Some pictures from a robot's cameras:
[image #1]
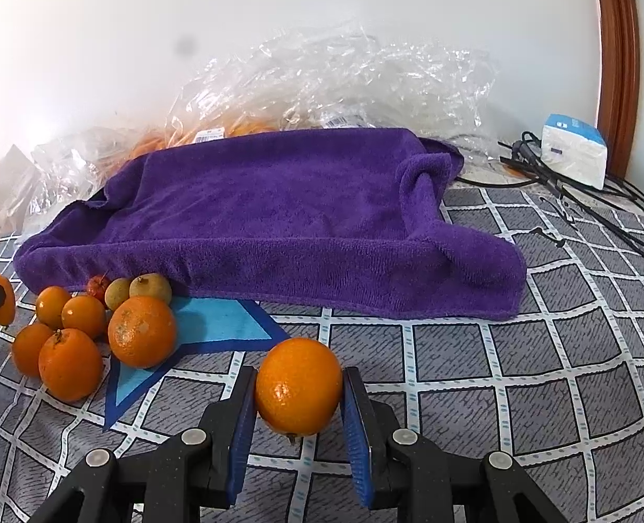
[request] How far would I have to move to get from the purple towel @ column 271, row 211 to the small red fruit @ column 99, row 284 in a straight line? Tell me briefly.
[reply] It's about 145 millimeters.
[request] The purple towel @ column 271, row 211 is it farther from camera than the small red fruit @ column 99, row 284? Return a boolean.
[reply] True
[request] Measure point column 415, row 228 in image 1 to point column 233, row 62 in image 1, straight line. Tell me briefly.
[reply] I get 353 millimeters.
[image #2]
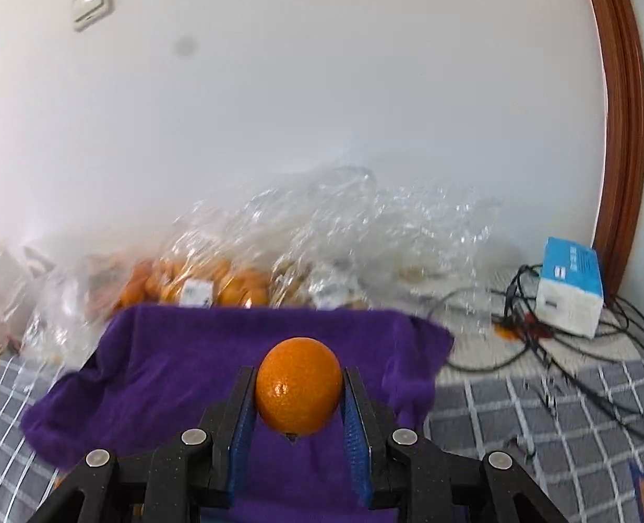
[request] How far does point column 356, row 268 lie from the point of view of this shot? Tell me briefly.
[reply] Estimated at 368 millimeters.
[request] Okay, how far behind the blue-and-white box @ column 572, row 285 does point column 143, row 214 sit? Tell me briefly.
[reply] 199 millimeters more distance.
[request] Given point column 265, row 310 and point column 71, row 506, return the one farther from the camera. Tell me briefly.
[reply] Looks like point column 265, row 310.
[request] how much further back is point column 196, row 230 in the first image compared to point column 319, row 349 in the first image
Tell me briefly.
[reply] Roughly 137 millimeters.
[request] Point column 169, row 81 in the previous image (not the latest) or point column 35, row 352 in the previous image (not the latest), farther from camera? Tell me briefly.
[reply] Point column 169, row 81 in the previous image (not the latest) is the more distant one.
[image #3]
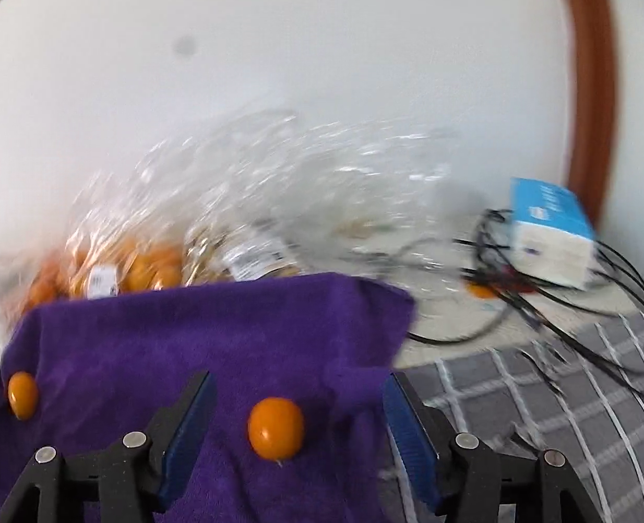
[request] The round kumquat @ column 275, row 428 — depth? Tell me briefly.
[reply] Somewhere near 149 millimeters.
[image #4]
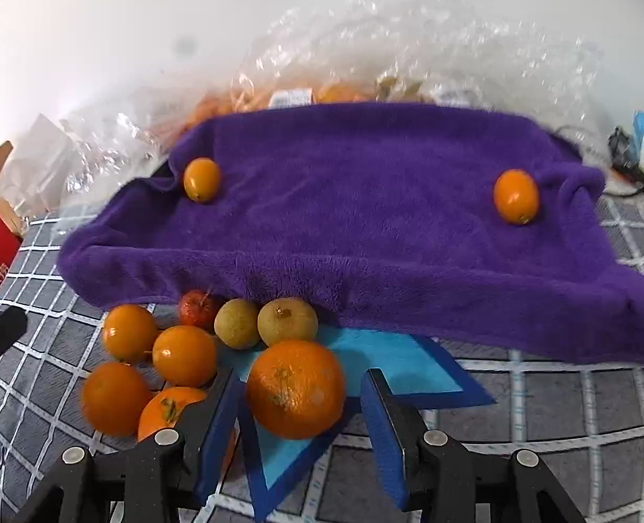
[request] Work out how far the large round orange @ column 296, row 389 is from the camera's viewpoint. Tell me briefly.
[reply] Looks like 107 millimeters.
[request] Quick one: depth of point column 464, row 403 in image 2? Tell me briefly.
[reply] Roughly 238 millimeters from the viewpoint.
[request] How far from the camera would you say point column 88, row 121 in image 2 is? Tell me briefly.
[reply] Estimated at 403 millimeters.
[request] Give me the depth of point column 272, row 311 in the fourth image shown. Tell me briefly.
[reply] Maybe 142 millimeters.
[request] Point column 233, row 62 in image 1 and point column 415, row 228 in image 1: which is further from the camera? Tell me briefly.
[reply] Probably point column 233, row 62 in image 1.
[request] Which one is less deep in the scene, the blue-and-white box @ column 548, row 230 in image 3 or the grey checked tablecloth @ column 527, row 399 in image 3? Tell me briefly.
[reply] The grey checked tablecloth sits closer.
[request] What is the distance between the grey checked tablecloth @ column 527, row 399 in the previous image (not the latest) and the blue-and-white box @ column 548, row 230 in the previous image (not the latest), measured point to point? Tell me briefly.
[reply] Estimated: 161 millimeters.
